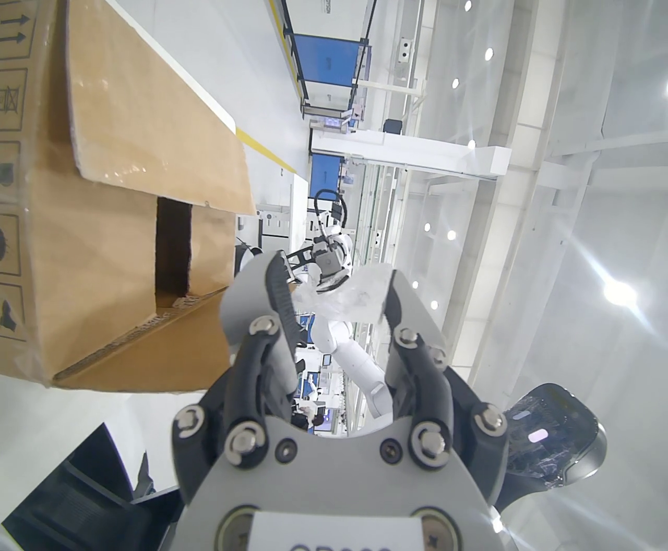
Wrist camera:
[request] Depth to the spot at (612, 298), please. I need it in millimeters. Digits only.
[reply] 3271
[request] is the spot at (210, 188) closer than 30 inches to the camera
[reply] yes
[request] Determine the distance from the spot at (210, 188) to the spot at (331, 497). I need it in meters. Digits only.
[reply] 0.300
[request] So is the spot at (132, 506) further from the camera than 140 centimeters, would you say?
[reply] no
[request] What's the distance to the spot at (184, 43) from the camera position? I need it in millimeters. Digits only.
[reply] 1253
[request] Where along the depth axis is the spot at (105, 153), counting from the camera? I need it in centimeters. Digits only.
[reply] 13.4
